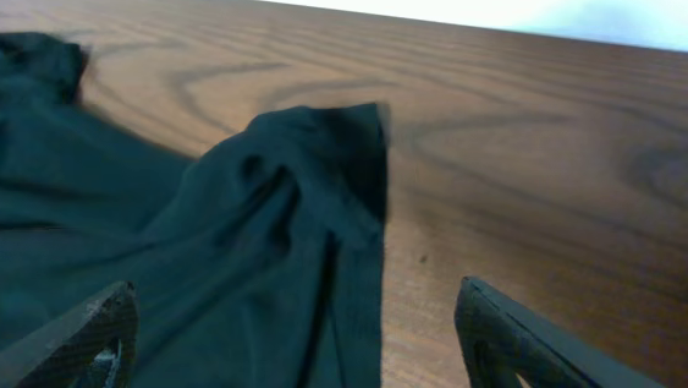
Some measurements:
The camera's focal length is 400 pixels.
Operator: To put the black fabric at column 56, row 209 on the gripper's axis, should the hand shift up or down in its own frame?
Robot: down
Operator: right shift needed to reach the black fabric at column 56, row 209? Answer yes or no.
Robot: No
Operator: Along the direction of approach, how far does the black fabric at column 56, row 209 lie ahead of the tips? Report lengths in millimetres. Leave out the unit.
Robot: 197
